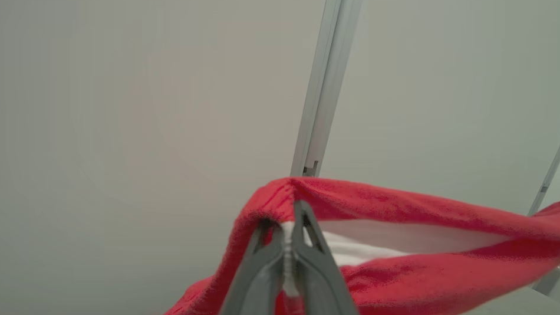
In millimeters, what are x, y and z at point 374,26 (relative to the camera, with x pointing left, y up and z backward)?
(-150, 209, -467)

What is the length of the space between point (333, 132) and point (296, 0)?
211 millimetres

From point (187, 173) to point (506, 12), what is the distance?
0.71 meters

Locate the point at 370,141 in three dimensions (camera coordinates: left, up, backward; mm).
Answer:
(-169, 29, -543)

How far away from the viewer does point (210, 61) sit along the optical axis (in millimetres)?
381

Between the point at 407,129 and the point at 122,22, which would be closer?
the point at 122,22

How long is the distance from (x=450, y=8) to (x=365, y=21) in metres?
0.19

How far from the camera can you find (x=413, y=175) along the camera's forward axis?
0.62m

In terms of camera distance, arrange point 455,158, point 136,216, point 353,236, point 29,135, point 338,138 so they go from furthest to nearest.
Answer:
point 455,158
point 338,138
point 136,216
point 29,135
point 353,236

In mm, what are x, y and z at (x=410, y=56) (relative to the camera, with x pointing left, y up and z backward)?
(-231, 178, -514)

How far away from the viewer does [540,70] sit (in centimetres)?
69.6

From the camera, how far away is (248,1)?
1.252 ft

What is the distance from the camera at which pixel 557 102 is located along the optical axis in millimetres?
780

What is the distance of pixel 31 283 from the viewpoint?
1.214ft

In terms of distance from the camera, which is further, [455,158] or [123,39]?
[455,158]

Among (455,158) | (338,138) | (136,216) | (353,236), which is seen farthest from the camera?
(455,158)

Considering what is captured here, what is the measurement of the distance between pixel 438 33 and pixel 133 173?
0.56m

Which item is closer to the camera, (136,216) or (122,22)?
(122,22)

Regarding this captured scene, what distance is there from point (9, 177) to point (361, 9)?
1.684 feet

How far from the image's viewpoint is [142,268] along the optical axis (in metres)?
0.43

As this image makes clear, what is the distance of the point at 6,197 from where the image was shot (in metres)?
0.33

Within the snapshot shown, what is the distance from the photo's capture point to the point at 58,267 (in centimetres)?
37.8

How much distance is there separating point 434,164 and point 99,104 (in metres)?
0.63
